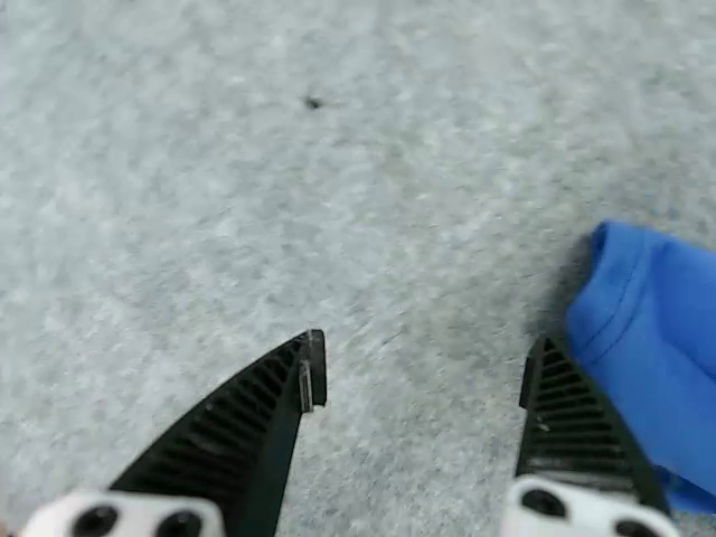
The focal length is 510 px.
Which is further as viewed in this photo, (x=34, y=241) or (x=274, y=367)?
(x=34, y=241)

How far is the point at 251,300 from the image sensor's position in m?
0.195

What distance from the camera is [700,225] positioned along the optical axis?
0.635 ft

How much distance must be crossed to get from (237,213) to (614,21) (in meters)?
0.148

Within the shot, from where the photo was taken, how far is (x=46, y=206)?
18.5cm

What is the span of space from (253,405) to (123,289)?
0.370 ft

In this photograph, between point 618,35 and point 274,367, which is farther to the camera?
point 618,35

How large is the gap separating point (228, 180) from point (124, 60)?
52 mm

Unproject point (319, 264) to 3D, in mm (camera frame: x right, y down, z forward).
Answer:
(-10, 1, 192)

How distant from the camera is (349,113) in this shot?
0.181 meters

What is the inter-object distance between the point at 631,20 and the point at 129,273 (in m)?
0.201

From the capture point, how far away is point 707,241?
195mm

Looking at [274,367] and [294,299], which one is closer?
[274,367]

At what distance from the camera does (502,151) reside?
186 mm

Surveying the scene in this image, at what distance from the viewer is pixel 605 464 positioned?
84 mm

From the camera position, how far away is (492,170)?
0.187 meters

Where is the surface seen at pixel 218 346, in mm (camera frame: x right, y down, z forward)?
(-49, 33, 198)

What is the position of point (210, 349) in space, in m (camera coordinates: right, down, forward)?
(-0.052, 0.034, 0.199)

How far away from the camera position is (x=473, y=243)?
0.193 meters

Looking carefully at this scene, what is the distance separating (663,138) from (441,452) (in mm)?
148
